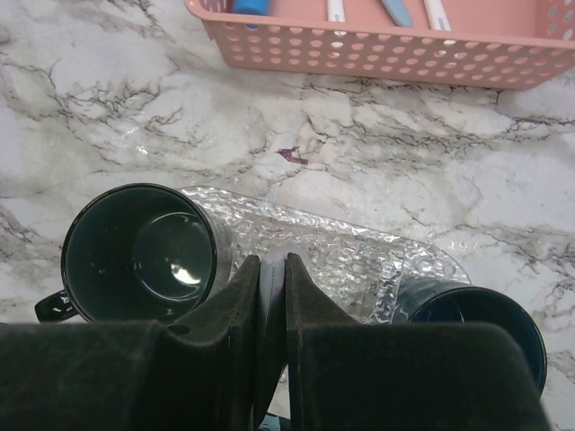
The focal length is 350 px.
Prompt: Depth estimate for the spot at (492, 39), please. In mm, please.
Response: 224 mm.

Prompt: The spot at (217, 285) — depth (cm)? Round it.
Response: 21 cm.

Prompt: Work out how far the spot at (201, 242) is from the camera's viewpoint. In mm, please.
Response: 276 mm.

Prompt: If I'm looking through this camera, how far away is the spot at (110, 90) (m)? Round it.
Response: 0.30 m.

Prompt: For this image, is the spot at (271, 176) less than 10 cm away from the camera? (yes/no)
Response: No.

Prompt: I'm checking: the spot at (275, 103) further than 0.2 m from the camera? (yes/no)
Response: Yes.

